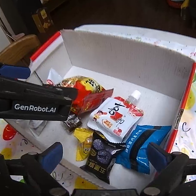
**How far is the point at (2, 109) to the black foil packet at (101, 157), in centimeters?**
Roughly 15.8 centimeters in a straight line.

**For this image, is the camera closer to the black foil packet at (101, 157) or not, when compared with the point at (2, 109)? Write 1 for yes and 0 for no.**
0

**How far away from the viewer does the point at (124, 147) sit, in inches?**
I'd say 8.6 inches.

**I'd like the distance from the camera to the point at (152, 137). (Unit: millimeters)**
216 millimeters, roughly.

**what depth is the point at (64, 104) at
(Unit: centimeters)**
Somewhere near 14.5 centimeters.

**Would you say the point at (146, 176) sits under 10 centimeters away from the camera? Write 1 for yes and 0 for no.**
0

